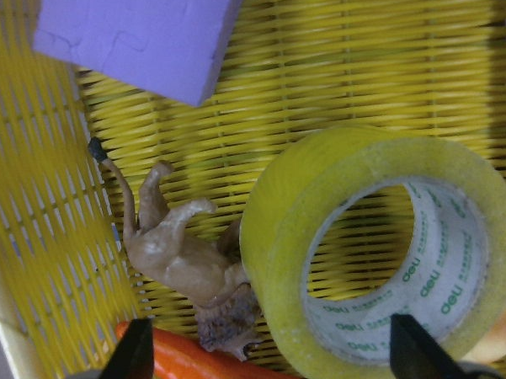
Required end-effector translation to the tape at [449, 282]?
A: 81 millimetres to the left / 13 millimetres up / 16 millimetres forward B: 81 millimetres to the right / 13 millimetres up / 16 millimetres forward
B: 81 millimetres to the right / 13 millimetres up / 16 millimetres forward

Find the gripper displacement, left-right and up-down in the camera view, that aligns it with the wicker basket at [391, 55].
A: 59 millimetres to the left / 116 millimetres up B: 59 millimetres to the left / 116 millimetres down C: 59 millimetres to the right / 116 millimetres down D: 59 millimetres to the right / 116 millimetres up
D: 59 millimetres to the right / 116 millimetres up

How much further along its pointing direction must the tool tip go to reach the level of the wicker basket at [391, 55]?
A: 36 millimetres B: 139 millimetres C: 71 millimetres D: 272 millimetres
A: 36 millimetres

